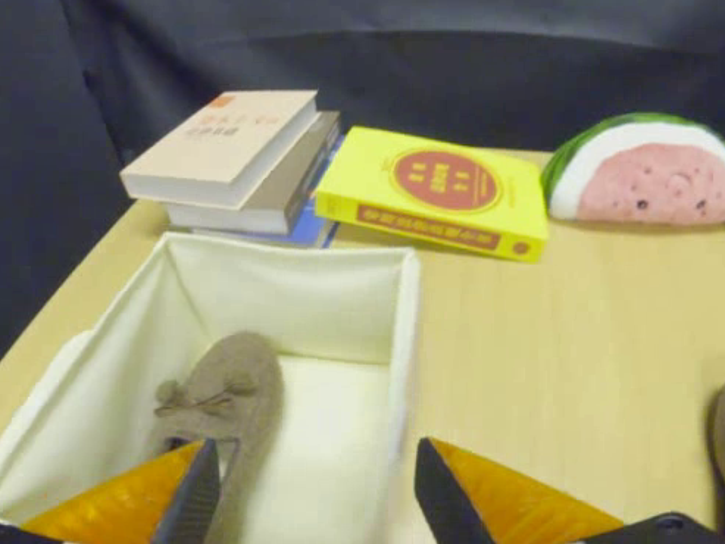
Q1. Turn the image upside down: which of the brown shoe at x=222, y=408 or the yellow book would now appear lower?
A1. the yellow book

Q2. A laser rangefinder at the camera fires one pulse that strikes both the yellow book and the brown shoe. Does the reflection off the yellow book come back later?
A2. yes

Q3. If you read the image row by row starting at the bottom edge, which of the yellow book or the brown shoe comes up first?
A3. the brown shoe

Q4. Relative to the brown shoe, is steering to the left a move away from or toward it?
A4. toward

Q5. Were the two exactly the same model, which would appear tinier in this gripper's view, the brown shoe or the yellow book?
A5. the yellow book

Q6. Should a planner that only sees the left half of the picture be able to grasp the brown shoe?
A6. yes

